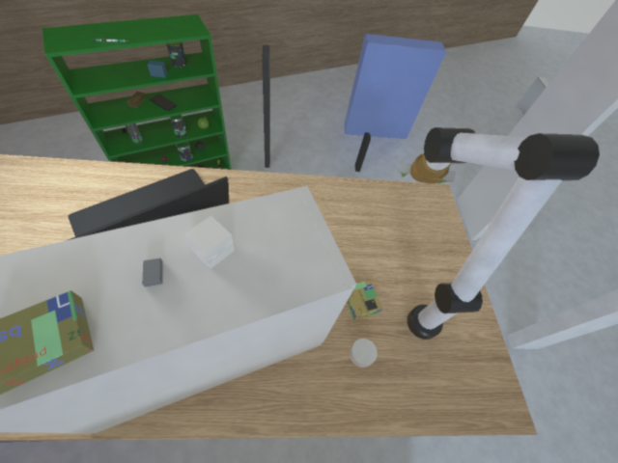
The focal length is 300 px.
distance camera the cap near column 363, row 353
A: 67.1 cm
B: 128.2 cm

A

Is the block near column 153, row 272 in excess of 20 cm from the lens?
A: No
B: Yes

B

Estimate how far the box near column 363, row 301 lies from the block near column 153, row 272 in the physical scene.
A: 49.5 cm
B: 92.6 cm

A

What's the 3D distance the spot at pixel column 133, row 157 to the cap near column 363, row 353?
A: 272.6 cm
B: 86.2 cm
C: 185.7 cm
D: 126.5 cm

C

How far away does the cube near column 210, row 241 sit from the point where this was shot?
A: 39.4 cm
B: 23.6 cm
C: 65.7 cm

A

